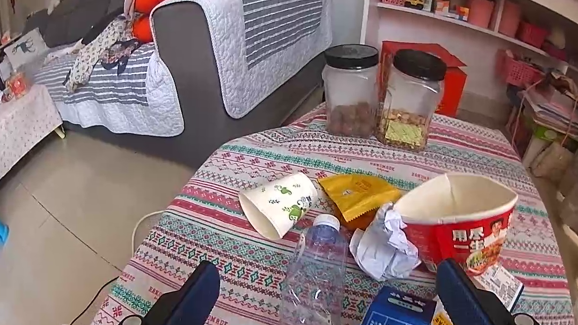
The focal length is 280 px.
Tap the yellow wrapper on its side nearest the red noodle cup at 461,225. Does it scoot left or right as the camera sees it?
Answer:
left
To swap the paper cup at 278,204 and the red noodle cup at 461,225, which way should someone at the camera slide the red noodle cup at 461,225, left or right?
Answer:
left
